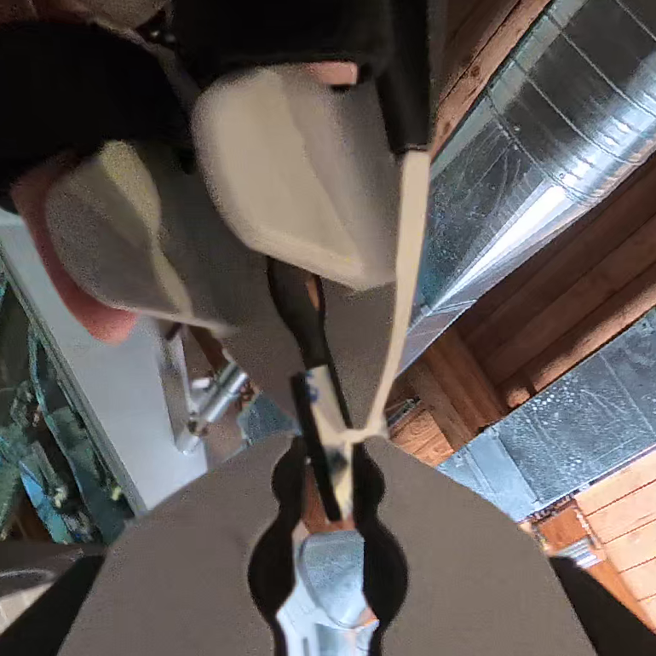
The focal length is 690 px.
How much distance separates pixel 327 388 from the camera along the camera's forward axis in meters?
0.148

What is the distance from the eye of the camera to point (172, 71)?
0.464 ft

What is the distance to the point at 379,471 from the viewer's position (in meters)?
0.111

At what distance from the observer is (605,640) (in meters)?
0.075

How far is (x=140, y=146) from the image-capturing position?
5.66 inches
